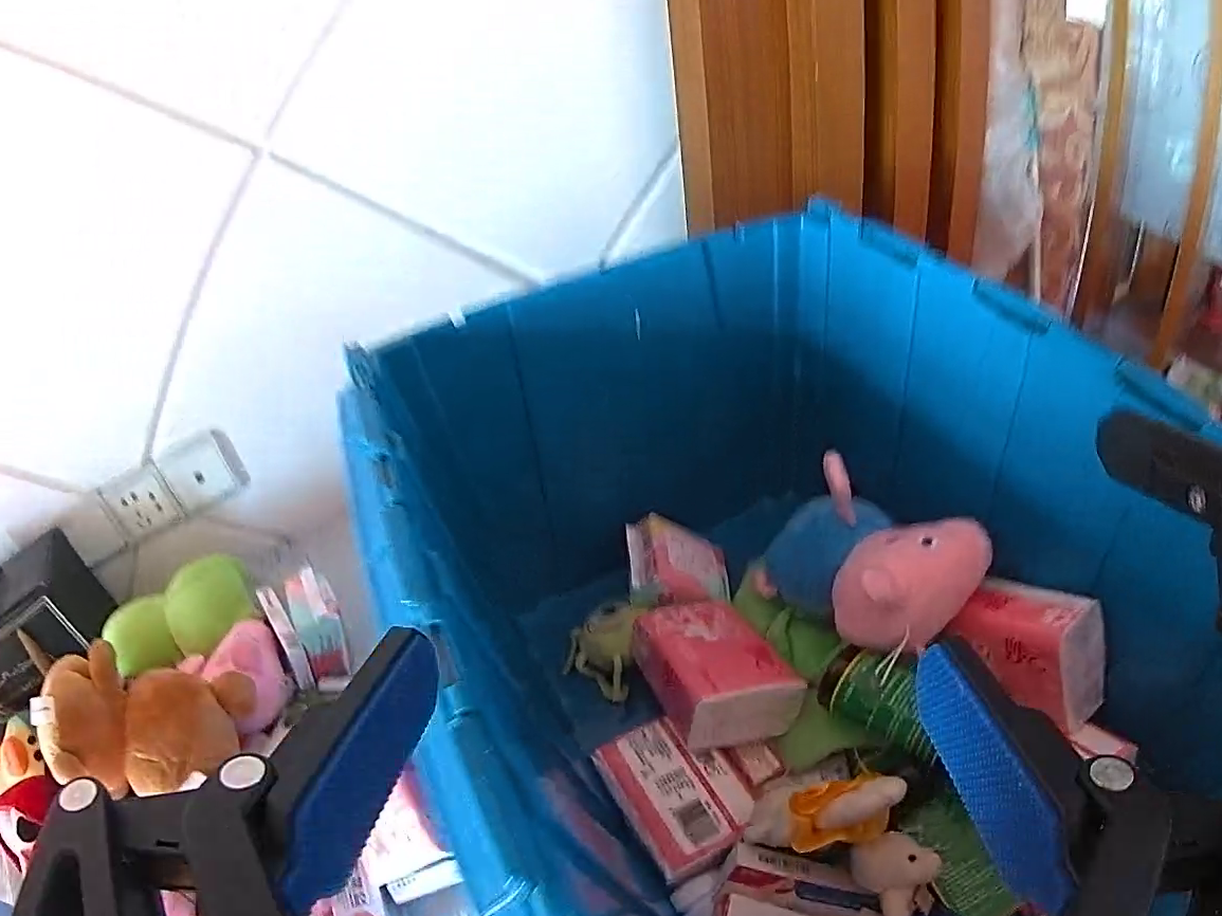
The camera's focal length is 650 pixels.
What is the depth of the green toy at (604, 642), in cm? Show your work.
Actual span ≈ 6.6 cm
Edges: (595, 680), (615, 602)
Span in the image = √((615 - 595)² + (680 - 602)²) = 81 px
Distance = focal length × actual span / span in the image = 650 × 6.6 / 81 = 53.0 cm
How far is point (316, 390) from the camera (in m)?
0.631
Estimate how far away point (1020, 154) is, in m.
0.826
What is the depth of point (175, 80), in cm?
38.6
